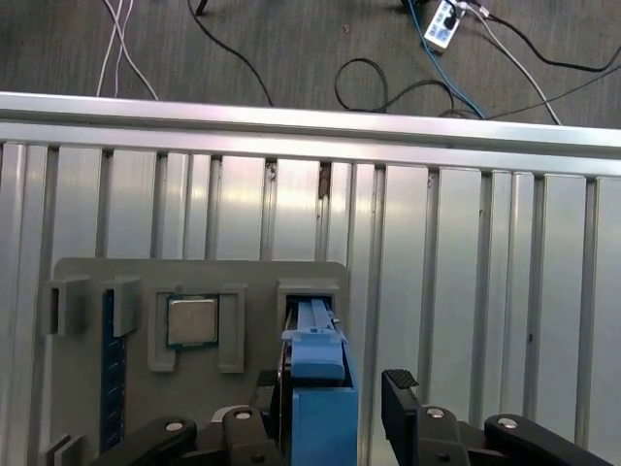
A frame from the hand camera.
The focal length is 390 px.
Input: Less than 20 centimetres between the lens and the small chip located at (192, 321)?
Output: nope
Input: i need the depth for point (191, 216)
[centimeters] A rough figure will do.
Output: Roughly 28 centimetres.
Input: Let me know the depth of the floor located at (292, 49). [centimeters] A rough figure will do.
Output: 113 centimetres or so.
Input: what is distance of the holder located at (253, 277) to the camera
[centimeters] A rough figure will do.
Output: 27 centimetres or so.
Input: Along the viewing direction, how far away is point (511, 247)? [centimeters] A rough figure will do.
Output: Approximately 28 centimetres.
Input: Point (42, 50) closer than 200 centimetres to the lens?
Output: yep
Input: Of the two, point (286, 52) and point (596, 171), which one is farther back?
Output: Point (286, 52) is deeper.
